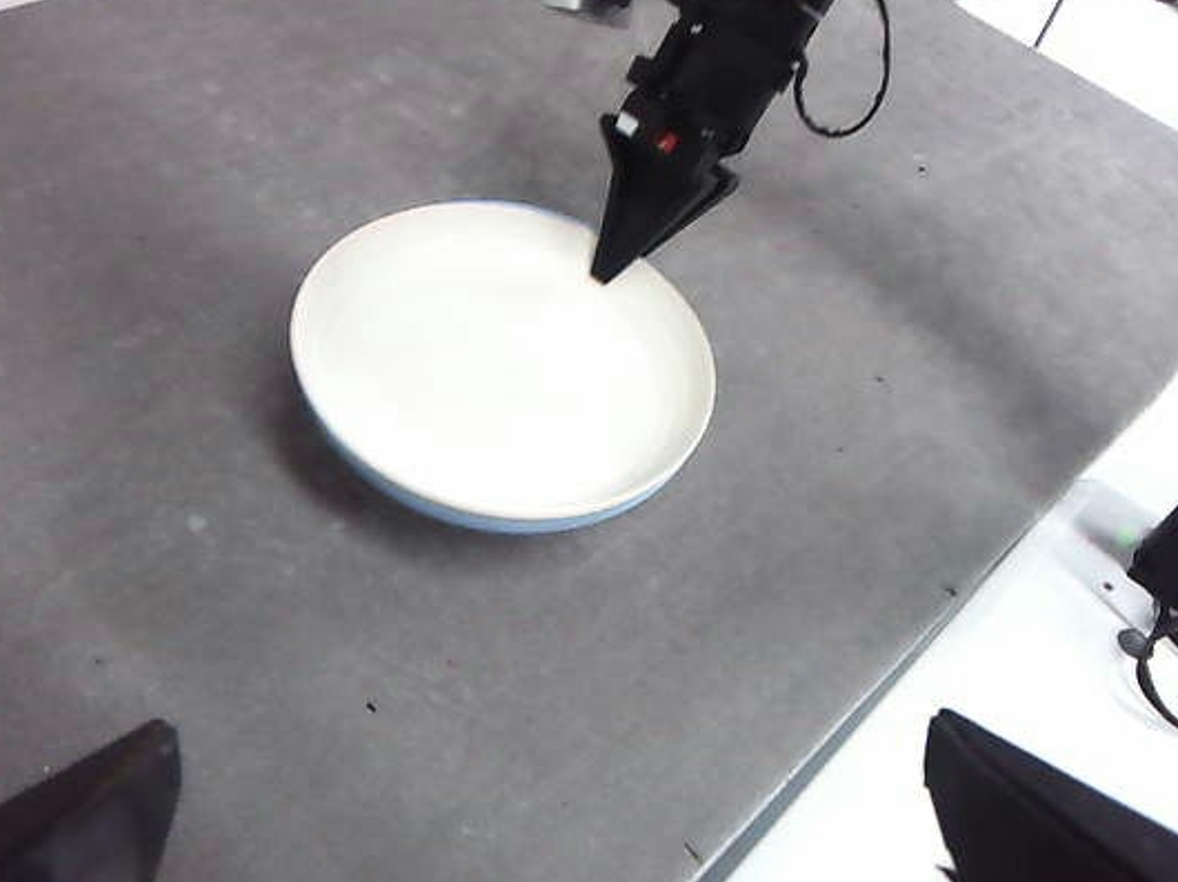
Any idea how wide the white plate near (x=518, y=394) is (millimetres)? Digits only.

213

Along the viewing direction, how far away is the white plate near (x=518, y=394) (millimetres)? Digits only.

530

